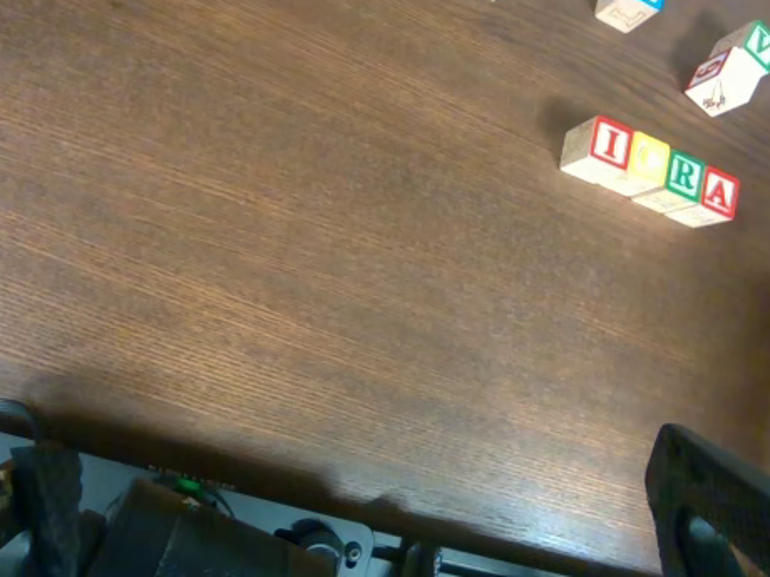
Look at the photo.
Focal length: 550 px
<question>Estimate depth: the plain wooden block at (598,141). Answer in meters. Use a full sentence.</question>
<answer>Along the camera's viewing axis, the plain wooden block at (598,141) is 0.344 meters out.</answer>
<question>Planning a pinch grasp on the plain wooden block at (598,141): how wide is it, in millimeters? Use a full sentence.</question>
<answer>To fit around the plain wooden block at (598,141), the fingers should spread 41 millimeters.</answer>
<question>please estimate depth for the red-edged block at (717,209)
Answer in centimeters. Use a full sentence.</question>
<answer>The estimated depth of the red-edged block at (717,209) from the camera is 36.6 centimeters.</answer>
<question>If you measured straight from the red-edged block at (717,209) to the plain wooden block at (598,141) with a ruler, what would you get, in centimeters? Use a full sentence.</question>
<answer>A string stretched from the red-edged block at (717,209) to the plain wooden block at (598,141) would measure 10.3 centimeters.</answer>
